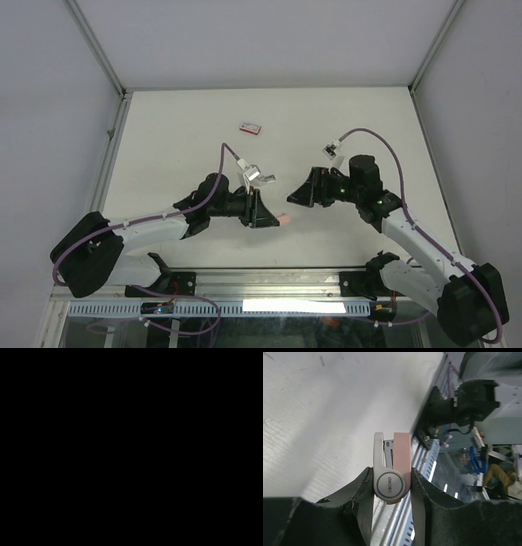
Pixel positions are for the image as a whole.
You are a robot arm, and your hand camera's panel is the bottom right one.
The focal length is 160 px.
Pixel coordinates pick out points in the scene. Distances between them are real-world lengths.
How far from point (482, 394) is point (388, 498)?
307 millimetres

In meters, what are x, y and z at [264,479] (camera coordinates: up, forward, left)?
(-0.028, 0.155, 0.126)

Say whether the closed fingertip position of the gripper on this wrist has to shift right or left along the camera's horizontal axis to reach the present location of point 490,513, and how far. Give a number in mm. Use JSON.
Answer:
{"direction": "right", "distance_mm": 19}

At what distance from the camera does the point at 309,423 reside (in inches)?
7.54

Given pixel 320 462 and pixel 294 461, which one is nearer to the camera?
pixel 294 461

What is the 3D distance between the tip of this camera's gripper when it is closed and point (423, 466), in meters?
0.243

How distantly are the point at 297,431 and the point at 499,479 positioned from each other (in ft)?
10.057

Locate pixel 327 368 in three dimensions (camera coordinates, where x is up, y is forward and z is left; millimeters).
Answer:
(113, 215, 89)

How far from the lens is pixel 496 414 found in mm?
327

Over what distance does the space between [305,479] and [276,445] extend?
1.87 inches

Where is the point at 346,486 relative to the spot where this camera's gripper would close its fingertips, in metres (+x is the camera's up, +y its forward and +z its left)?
(-0.004, -0.054, 0.028)

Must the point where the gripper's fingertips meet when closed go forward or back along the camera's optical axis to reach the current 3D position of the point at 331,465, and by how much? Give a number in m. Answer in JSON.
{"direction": "forward", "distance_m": 0.059}

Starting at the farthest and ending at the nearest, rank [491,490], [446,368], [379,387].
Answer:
[491,490], [446,368], [379,387]

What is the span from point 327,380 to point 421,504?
0.683ft

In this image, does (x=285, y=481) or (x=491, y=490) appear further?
(x=491, y=490)

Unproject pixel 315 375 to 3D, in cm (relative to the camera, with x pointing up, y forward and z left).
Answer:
(9.7, 20.1, 10.0)

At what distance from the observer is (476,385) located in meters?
0.323

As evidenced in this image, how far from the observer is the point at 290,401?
0.177 m

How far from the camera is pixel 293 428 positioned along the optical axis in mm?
178

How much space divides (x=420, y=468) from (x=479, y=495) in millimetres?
467

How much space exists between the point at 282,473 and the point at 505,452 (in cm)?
330.7

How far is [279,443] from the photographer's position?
166mm

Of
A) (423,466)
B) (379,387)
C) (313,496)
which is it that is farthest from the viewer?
(423,466)

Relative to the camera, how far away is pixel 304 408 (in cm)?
18.8

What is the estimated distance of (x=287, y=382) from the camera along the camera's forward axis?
0.177 meters

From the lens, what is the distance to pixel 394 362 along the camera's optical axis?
33.0 cm
